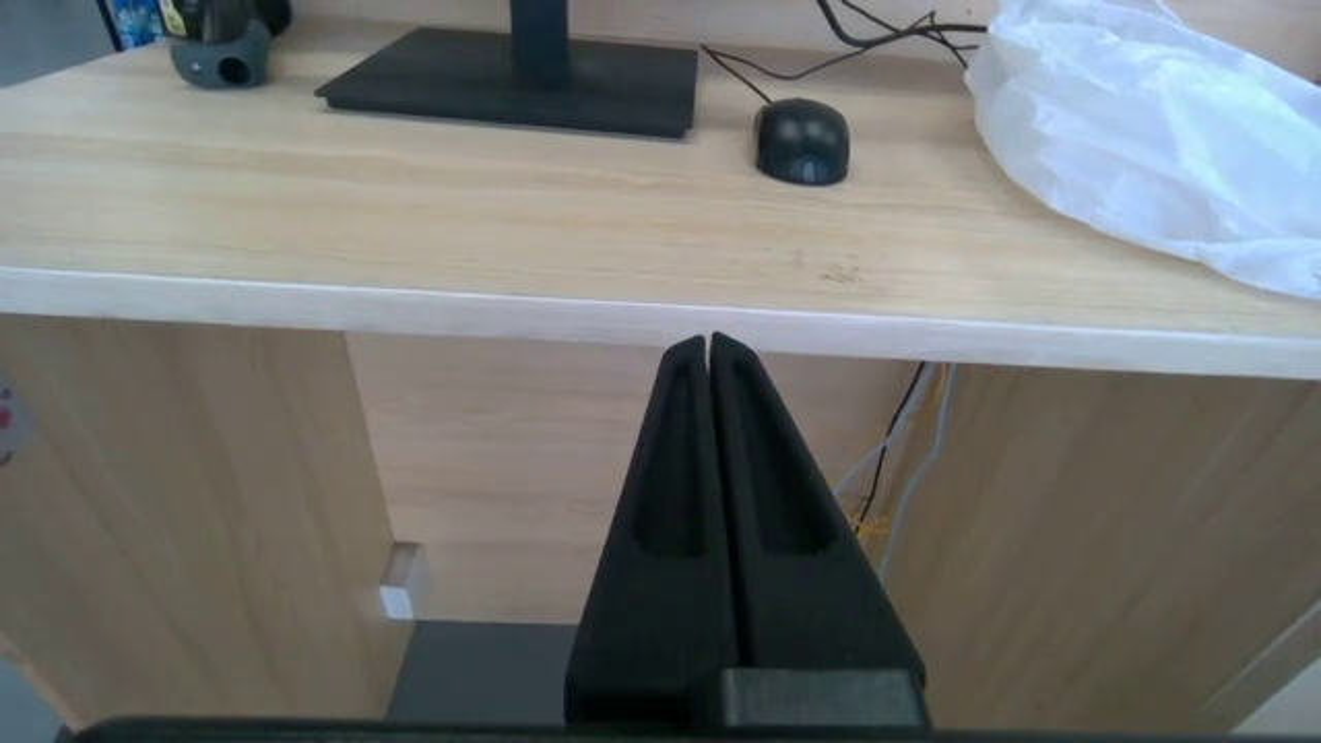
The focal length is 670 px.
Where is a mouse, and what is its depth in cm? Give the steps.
Location: (799, 124)
Endpoints: (756, 142), (849, 142)
Span in the image = 849 - 756 = 93 px
True span ~ 4.9 cm
Depth = focal length * true span / span in the image = 670 * 4.9 / 93 = 35.3 cm
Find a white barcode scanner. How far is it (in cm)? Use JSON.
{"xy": [221, 31], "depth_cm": 43.8}
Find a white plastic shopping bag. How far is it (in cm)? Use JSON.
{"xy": [1152, 131], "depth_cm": 29.3}
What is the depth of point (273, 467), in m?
0.651
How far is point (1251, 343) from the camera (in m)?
0.261
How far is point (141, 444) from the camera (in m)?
0.479
